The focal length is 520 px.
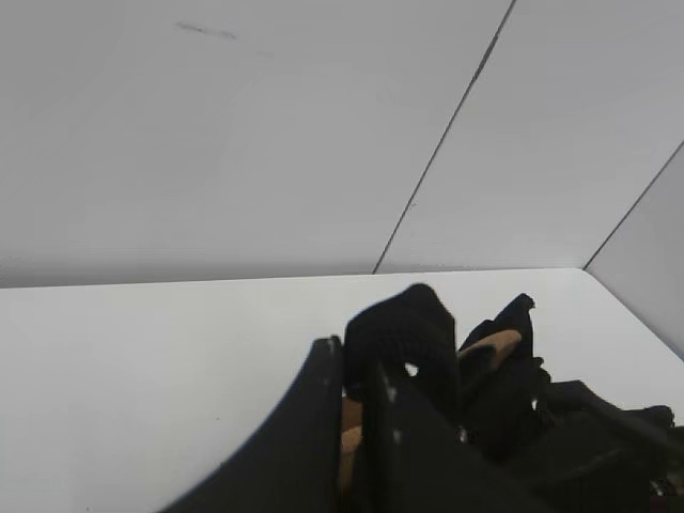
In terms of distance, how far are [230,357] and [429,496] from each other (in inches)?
15.73

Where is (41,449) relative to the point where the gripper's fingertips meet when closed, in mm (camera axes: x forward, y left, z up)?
(214, 192, -101)

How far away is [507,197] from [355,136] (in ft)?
0.807

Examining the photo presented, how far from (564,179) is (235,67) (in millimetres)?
451

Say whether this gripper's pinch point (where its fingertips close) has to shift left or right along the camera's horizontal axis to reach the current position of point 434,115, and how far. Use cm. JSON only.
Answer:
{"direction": "right", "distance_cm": 9.0}

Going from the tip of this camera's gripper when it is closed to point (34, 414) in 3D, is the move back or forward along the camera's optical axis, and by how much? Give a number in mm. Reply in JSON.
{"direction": "forward", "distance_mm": 231}

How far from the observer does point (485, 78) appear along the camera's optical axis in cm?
51.8

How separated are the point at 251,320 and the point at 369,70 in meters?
0.249

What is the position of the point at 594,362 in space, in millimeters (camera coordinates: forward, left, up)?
(618, -295, -145)

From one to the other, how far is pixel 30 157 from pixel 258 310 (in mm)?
225

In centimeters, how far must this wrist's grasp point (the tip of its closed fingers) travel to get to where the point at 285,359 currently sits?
35.4

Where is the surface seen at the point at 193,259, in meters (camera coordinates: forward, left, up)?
(0.521, 0.146, -0.020)

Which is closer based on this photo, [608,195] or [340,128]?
[340,128]

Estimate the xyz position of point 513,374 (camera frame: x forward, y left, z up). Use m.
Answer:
(0.275, -0.089, -0.071)

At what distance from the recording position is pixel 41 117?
1.249 feet

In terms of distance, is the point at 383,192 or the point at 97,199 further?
the point at 383,192

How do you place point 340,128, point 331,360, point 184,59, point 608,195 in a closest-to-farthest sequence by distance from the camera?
point 331,360, point 184,59, point 340,128, point 608,195

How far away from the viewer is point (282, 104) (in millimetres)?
451

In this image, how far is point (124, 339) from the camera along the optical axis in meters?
0.422

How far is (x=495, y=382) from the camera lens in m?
0.272

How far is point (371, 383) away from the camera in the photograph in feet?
0.315

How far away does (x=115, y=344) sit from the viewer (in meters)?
0.416

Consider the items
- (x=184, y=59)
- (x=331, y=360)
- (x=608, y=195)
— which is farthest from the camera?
(x=608, y=195)

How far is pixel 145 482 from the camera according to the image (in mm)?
341

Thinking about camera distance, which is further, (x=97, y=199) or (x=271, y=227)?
(x=271, y=227)

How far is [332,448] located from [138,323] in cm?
40.2

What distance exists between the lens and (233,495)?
0.063m
